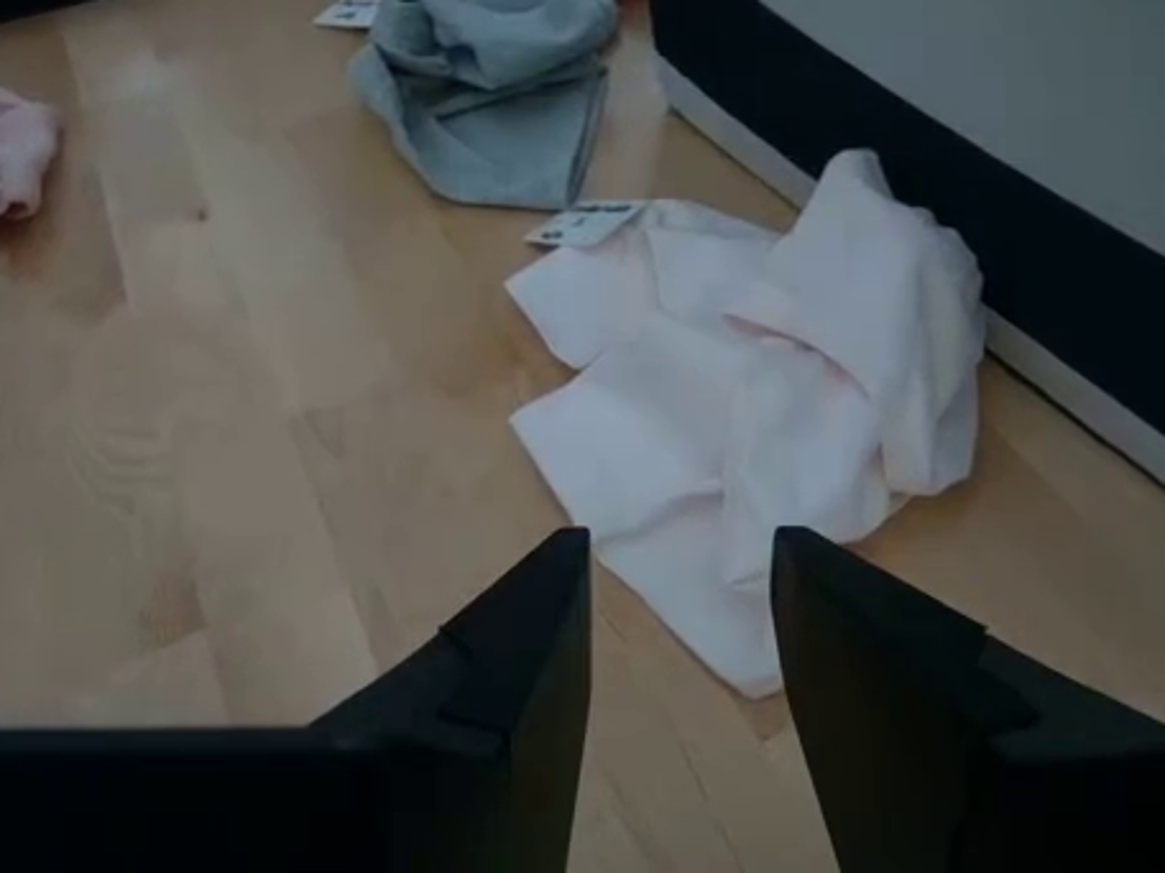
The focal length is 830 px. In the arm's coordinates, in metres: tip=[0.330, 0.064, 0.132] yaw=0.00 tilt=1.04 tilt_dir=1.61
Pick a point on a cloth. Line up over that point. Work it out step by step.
Cloth: at (762, 412)
Where the gripper would land: (679, 816)
Gap right in the image ≈ 0.028 m
Gap up in the image ≈ 0.095 m
Image right, in the arm's axes = (cos(yaw), sin(yaw)) = (cos(0.00), sin(0.00)) = (1.000, 0.000)
Image up, in the arm's axes = (-sin(yaw), cos(yaw)) = (0.000, 1.000)
Move = gap right * image right + gap up * image up = 0.028 * (1.000, 0.000) + 0.095 * (0.000, 1.000) = (0.028, 0.095) m
Target = tip + move = (0.330, 0.064) + (0.028, 0.095) = (0.358, 0.159) m
Length of the move = sqrt(0.028^2 + 0.095^2) = 0.099 m
Already lined up (within 0.02 m)? 0.099 >= 0.02, so no
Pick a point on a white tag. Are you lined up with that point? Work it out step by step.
White tag: at (581, 225)
Where the gripper would land: (679, 816)
Gap right in the image ≈ -0.029 m
Gap up in the image ≈ 0.215 m
Image right, in the arm's axes = (cos(yaw), sin(yaw)) = (cos(0.00), sin(0.00)) = (1.000, 0.000)
Image up, in the arm's axes = (-sin(yaw), cos(yaw)) = (0.000, 1.000)
Move = gap right * image right + gap up * image up = -0.029 * (1.000, 0.000) + 0.215 * (0.000, 1.000) = (-0.029, 0.215) m
Target = tip + move = (0.330, 0.064) + (-0.029, 0.215) = (0.301, 0.279) m
Length of the move = sqrt((-0.029)^2 + 0.215^2) = 0.217 m
Lined up (within 0.02 m)? 0.217 >= 0.02, so no
